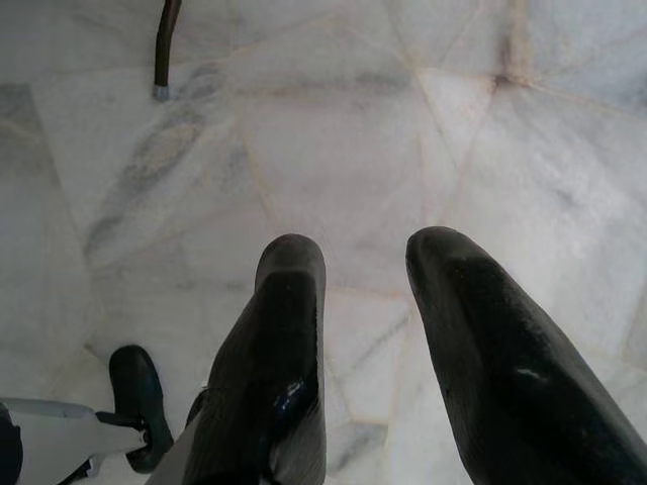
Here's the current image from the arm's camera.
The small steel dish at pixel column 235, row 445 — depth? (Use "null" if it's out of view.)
null
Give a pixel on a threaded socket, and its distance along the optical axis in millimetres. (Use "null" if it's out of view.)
null
How far does the pale marble floor at pixel column 334, row 142 lie from the point of view of this shot? (Use "null" if it's out of view.)
Roughly 661 mm.
